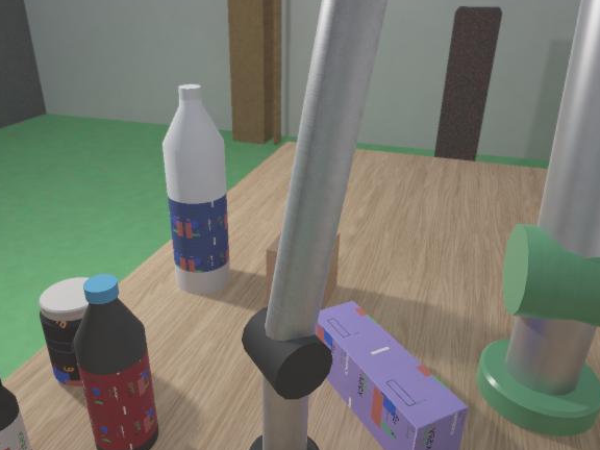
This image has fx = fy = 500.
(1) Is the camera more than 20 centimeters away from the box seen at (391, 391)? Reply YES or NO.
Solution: YES
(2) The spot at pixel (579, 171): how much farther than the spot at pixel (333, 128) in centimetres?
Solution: 14.7
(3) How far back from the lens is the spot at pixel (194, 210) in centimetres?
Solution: 71.6
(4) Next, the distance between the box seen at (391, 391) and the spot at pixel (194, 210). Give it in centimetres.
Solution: 36.7
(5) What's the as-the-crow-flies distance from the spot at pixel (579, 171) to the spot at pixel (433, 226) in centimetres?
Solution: 53.2
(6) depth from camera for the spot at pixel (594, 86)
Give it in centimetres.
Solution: 46.7
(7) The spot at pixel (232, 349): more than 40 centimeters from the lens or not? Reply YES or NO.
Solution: YES
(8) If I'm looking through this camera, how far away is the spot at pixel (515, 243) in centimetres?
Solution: 56.0
